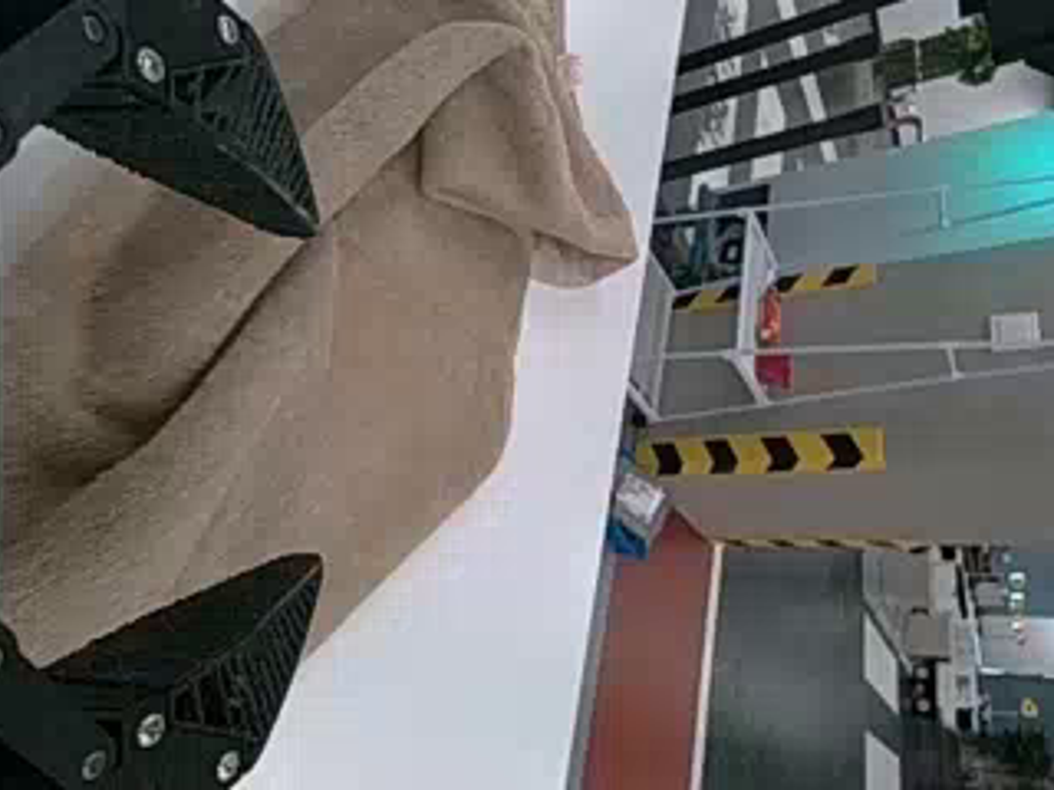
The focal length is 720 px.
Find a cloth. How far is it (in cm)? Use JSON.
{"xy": [261, 380], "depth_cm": 26.7}
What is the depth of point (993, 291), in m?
2.12
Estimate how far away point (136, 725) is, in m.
0.13
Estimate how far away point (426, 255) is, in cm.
39.4
